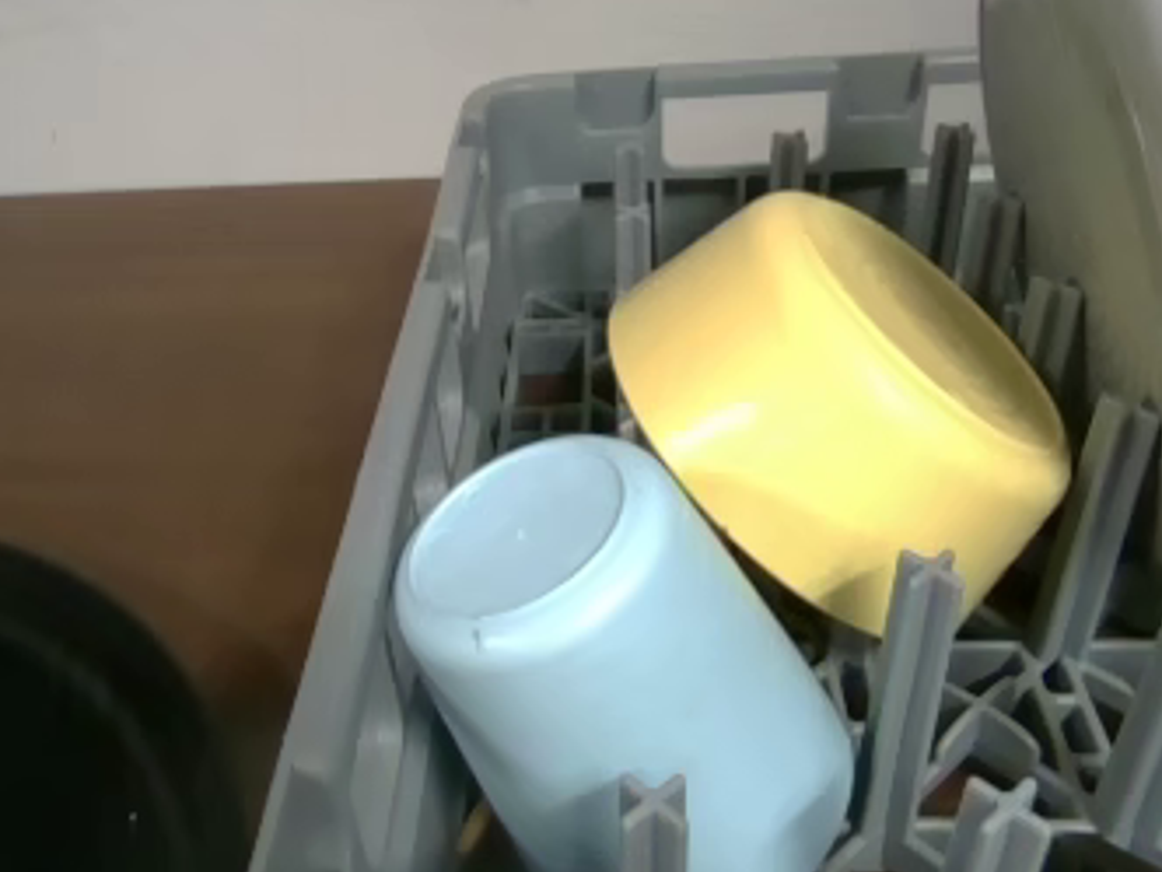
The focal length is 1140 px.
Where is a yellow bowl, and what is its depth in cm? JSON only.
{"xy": [845, 407], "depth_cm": 23.7}
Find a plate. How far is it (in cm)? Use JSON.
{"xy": [1146, 71], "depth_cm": 20.2}
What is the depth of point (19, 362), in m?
0.504
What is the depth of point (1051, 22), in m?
0.247
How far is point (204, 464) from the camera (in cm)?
42.8
